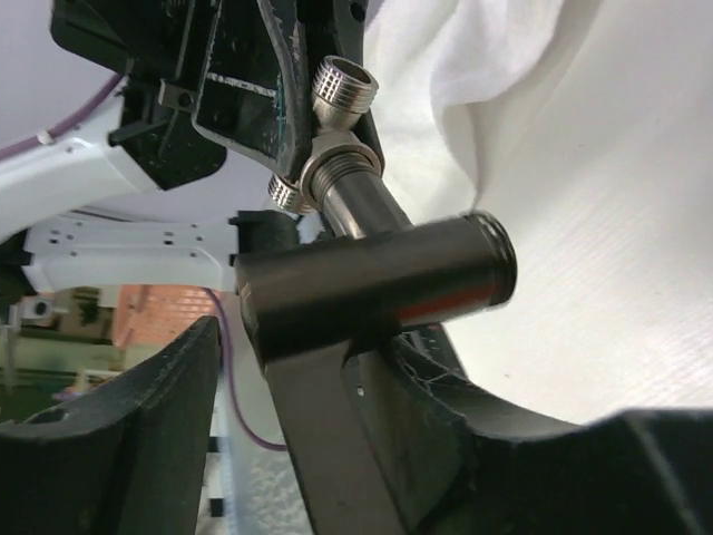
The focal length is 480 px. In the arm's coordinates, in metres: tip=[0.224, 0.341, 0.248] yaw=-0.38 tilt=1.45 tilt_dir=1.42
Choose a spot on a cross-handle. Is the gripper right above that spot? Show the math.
Cross-handle: pixel (374, 284)
Going straight down, the gripper lands at: (681, 389)
Gap right in the image ≈ 0.051 m, after correcting for the viewing angle (in raw pixels, the point is left of the landing spot)
Gap up in the image ≈ -0.007 m, after correcting for the viewing angle (in raw pixels, the point is above the landing spot)
Image right, in the arm's axes = (cos(yaw), sin(yaw)) = (cos(-0.38), sin(-0.38)) = (0.929, -0.371)
Image up, in the arm's axes = (-sin(yaw), cos(yaw)) = (0.371, 0.929)
Move = gap right × image right + gap up × image up = 0.051 × (0.929, -0.371) + (-0.007) × (0.371, 0.929) = (0.045, -0.025) m
Goal = tip + move = (0.224, 0.341) + (0.045, -0.025) = (0.269, 0.316) m
Length of the move = √(0.045² + (-0.025)²) = 0.051 m
Lined up (within 0.02 m)? 0.051 ≥ 0.02, so no
